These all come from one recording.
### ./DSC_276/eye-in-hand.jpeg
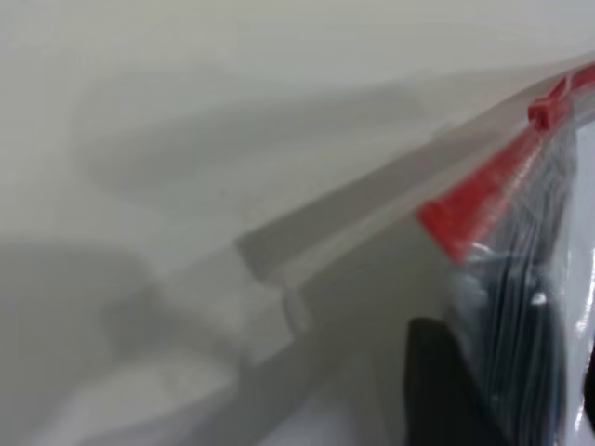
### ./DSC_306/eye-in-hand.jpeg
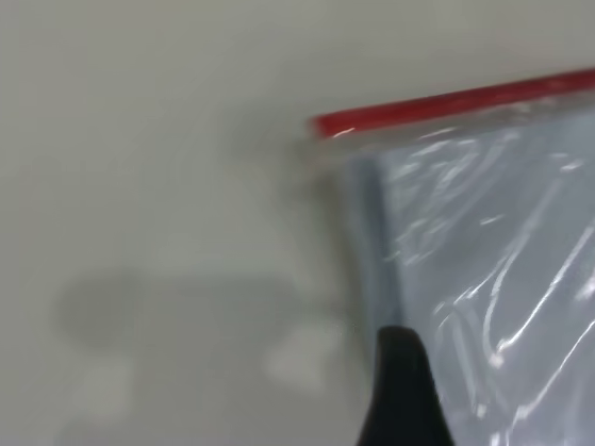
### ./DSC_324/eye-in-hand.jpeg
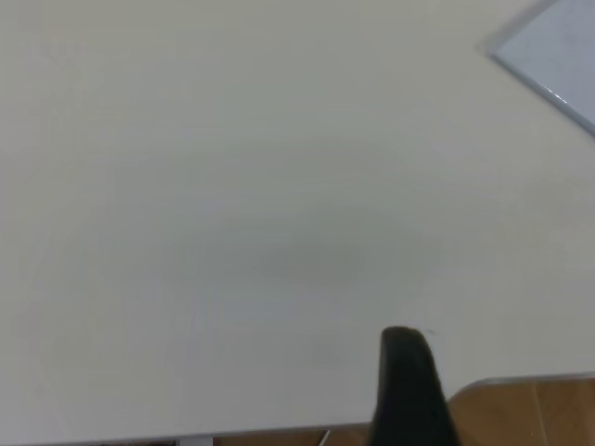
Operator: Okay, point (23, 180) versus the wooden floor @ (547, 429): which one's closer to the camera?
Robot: point (23, 180)
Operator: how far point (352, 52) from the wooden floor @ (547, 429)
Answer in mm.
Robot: 911 mm
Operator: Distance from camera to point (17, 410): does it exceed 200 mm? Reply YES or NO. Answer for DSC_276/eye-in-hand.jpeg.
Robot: NO
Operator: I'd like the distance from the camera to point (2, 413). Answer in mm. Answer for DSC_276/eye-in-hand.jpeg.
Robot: 102 mm
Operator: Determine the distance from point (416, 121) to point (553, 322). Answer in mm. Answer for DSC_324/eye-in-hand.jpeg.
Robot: 191 mm
